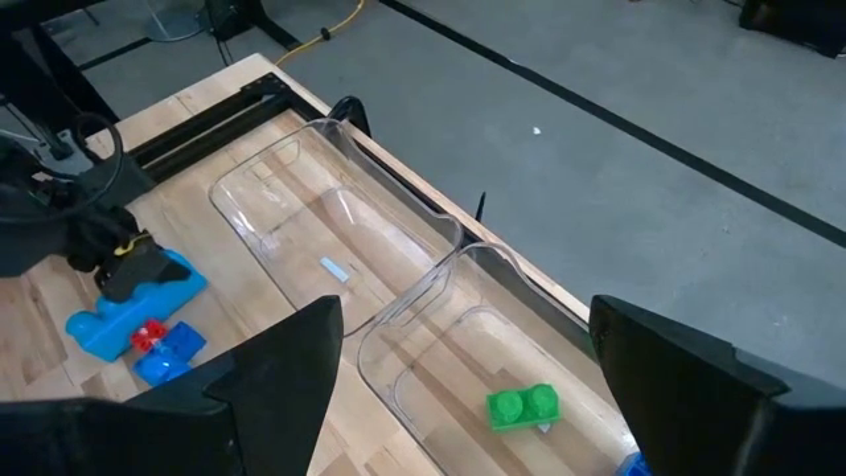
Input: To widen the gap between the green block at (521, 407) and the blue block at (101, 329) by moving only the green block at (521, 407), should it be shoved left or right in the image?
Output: right
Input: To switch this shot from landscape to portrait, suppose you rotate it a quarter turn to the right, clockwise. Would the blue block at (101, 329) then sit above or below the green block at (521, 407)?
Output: above
